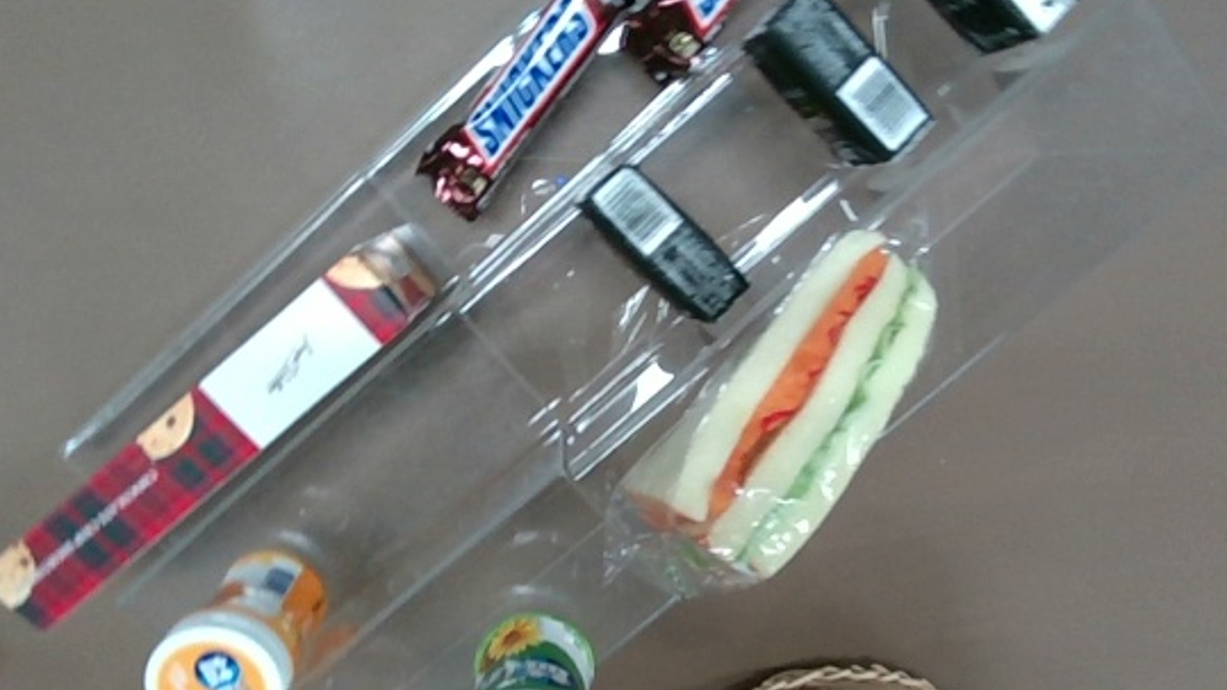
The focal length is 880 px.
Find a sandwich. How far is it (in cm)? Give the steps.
Position in the image: (761, 458)
Opposite edges: (742, 360), (858, 463)
Size in pixels = sqrt((858 - 742)^2 + (463 - 360)^2) = 155 px
Physical size: about 5.1 cm
Depth = focal length * physical size / size in pixels = 880 * 5.1 / 155 = 29.0 cm
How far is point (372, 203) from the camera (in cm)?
47.8
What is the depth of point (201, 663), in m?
0.35
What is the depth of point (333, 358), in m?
0.39
